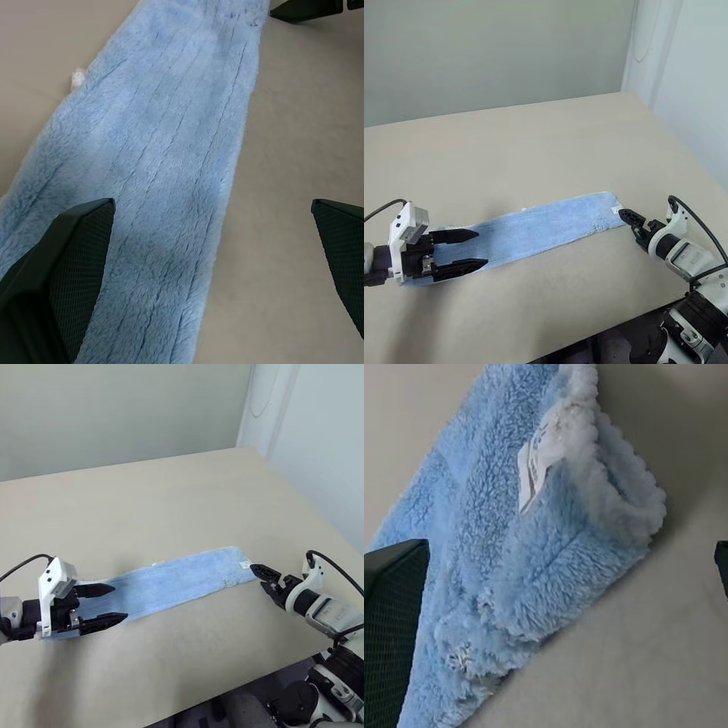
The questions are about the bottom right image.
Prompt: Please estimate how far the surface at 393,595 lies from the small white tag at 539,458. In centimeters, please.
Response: 4 cm

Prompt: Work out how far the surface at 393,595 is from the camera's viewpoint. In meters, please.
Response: 0.08 m

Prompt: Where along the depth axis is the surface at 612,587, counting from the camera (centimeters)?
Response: 12 cm

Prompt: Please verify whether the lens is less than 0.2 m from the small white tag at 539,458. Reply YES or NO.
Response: YES

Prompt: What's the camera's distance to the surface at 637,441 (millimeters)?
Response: 115 mm

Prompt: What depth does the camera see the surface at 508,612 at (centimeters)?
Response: 12 cm

